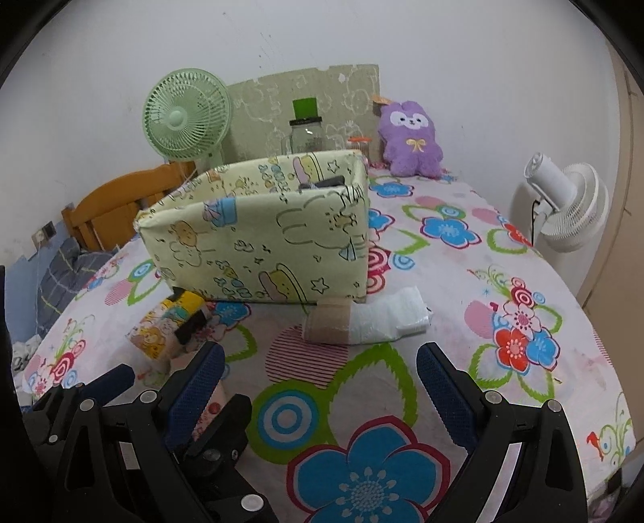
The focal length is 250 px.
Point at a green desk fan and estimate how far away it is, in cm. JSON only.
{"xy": [185, 116], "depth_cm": 36.0}
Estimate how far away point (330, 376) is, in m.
0.150
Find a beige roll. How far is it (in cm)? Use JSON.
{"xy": [326, 326], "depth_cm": 16.8}
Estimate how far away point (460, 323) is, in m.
0.167
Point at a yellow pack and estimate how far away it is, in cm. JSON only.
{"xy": [169, 326], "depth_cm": 16.8}
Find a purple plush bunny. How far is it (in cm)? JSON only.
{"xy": [411, 140], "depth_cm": 44.4}
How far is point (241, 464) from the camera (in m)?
0.105
